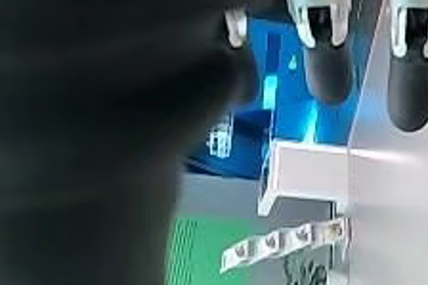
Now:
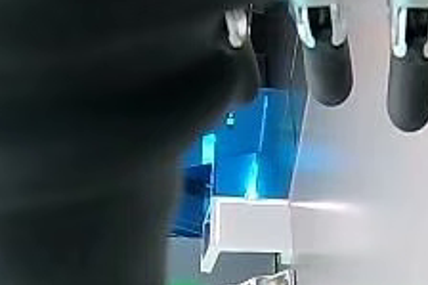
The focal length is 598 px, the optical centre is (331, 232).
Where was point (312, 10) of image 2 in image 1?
on the gripper
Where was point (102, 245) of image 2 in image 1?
on the gripper
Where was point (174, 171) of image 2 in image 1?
on the gripper
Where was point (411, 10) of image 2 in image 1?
on the gripper
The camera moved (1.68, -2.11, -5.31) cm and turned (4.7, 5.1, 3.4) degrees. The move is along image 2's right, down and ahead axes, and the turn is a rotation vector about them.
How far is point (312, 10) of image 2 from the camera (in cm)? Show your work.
In image 1: it moves with the camera, so can't triangulate
Depth ≈ 15.9 cm
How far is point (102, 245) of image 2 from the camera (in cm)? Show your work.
In image 1: it moves with the camera, so can't triangulate
Depth ≈ 6.0 cm
